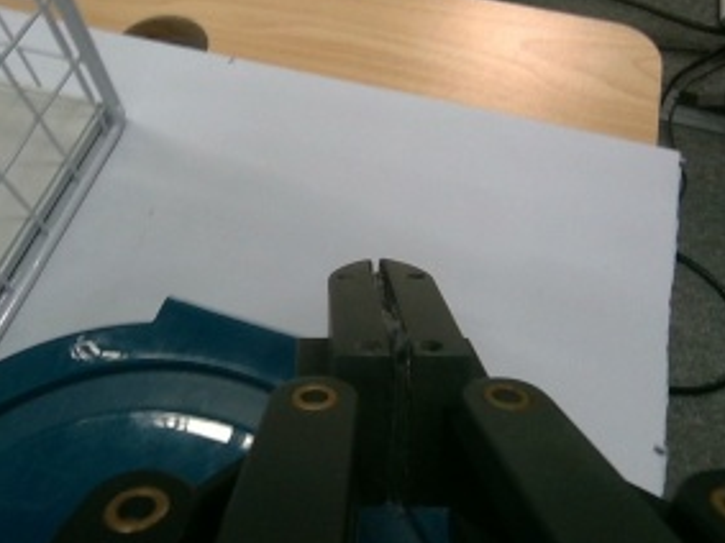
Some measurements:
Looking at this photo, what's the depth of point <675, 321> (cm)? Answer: 96.8 cm
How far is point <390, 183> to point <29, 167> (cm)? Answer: 14.4 cm
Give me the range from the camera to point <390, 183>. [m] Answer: 0.226 m
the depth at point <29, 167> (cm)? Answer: 21.3 cm
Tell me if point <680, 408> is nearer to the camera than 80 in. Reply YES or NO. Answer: YES
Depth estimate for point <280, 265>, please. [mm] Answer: 209 mm
